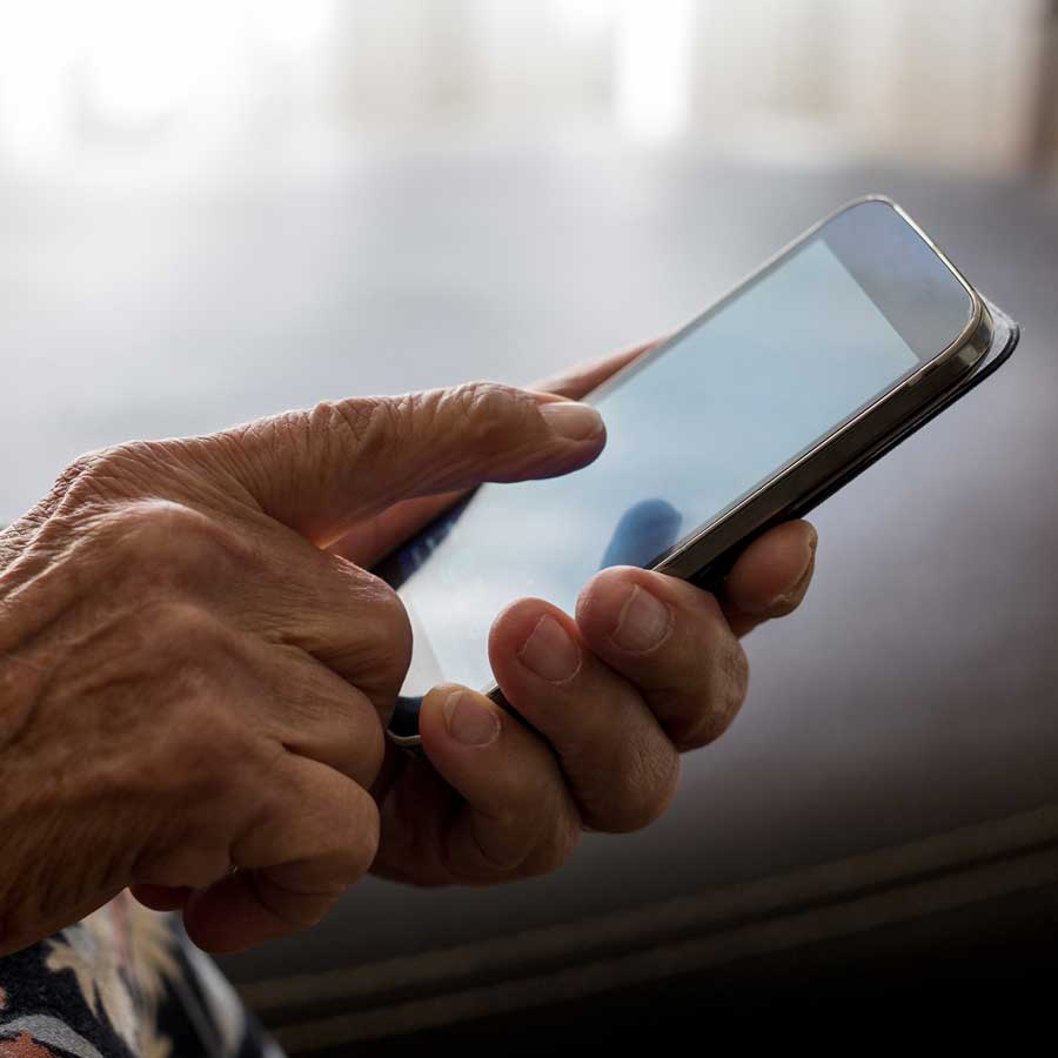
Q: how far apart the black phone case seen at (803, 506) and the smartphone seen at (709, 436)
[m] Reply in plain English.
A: 0.031 meters
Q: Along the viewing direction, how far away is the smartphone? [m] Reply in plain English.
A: The smartphone sits about 0.402 meters away.
